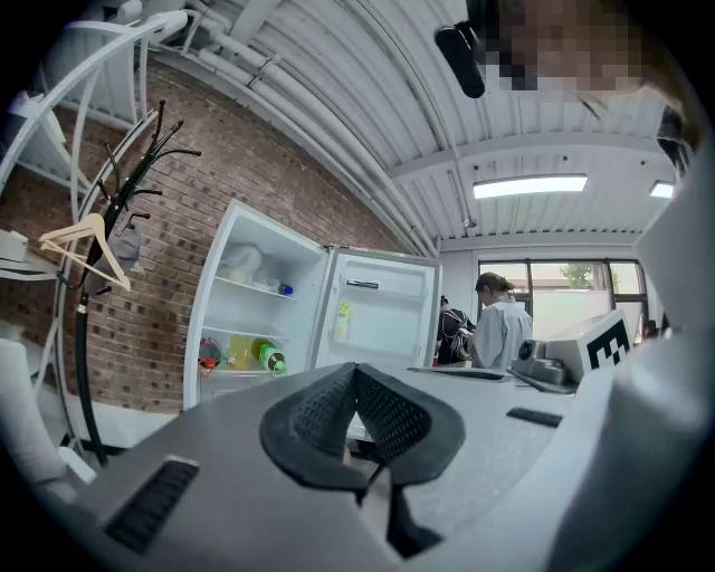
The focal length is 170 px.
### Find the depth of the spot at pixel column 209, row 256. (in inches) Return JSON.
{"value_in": 16.8}

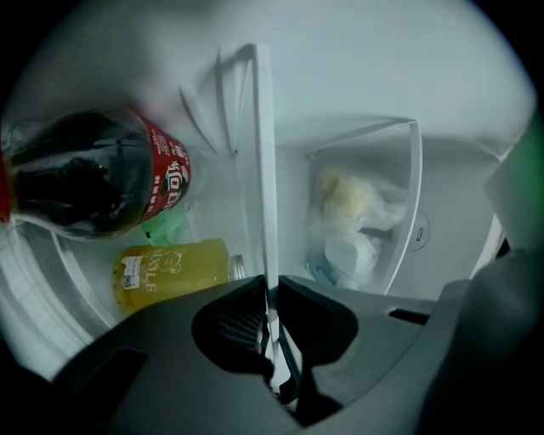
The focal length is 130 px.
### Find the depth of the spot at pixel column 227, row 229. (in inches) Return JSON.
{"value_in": 13.4}

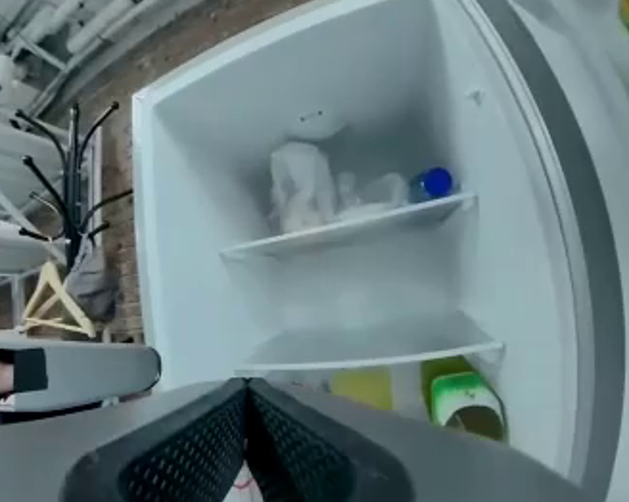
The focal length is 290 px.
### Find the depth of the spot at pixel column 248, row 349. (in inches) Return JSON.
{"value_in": 20.4}

